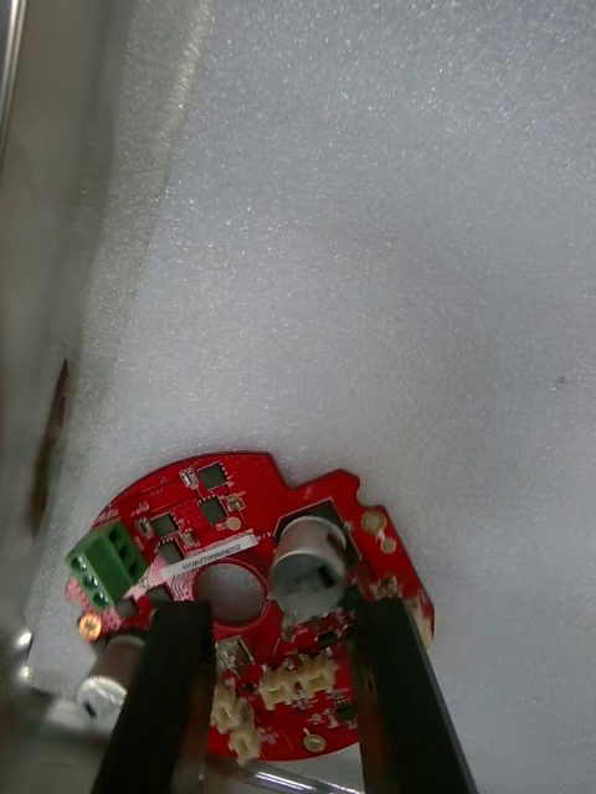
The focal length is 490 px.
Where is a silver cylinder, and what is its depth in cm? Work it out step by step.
Pixel: (309, 566)
Edge pixels: (307, 516), (307, 618)
Apparent size = 618 - 516 = 102 px
True size: about 2.1 cm
Depth = focal length * true size / apparent size = 490 * 2.1 / 102 = 10.1 cm
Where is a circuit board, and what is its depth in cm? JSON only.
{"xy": [272, 685], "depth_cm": 12.1}
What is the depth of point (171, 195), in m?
0.098
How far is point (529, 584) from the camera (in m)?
0.128
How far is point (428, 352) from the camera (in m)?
0.107
